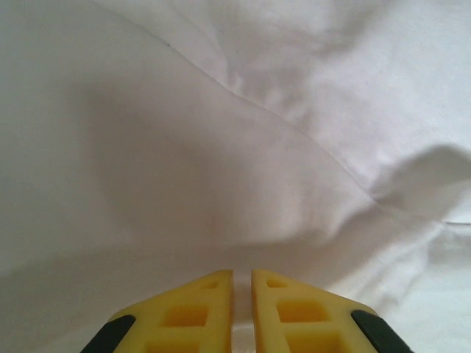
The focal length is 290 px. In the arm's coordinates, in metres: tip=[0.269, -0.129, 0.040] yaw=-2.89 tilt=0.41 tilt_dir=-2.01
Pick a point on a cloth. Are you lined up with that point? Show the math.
Cloth: pixel (187, 139)
Spot straight below the gripper: (225, 250)
Gap right in the image ≈ -0.014 m
Gap up in the image ≈ 0.047 m
Image right, in the arm's axes = (cos(yaw), sin(yaw)) = (cos(-2.89), sin(-2.89)) = (-0.969, -0.249)
Image up, in the arm's axes = (-sin(yaw), cos(yaw)) = (0.249, -0.969)
Move = gap right * image right + gap up * image up = -0.014 * (-0.969, -0.249) + 0.047 * (0.249, -0.969) = (0.025, -0.042) m
Goal = tip + move = (0.269, -0.129) + (0.025, -0.042) = (0.294, -0.171) m
Distance to move = sqrt(0.025^2 + (-0.042)^2) = 0.049 m
Lined up (within 0.02 m)? 0.049 >= 0.02, so no
